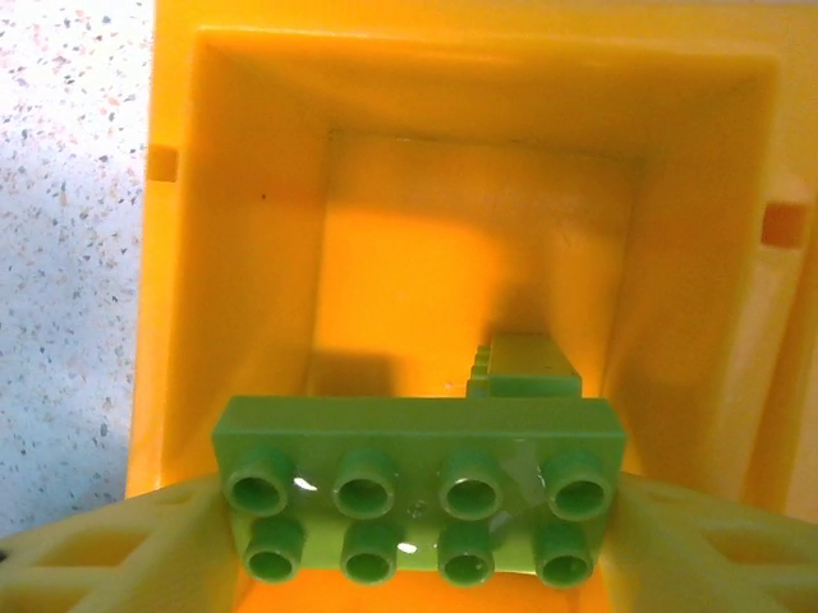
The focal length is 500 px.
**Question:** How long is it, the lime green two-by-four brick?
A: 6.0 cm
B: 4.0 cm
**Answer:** A

